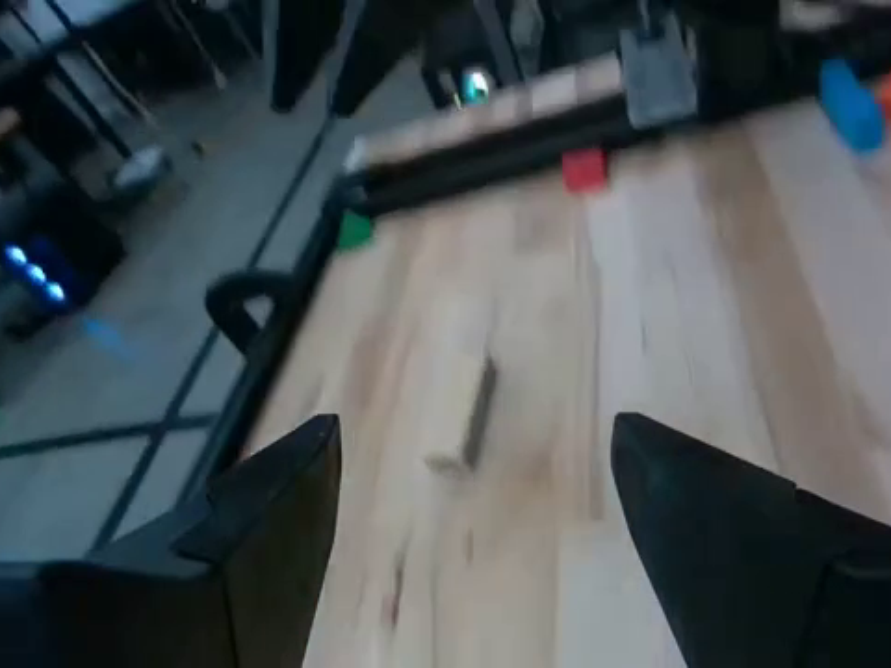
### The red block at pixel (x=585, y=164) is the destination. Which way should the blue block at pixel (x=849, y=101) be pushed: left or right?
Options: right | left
left

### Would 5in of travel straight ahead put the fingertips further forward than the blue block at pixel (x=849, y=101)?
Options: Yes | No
No

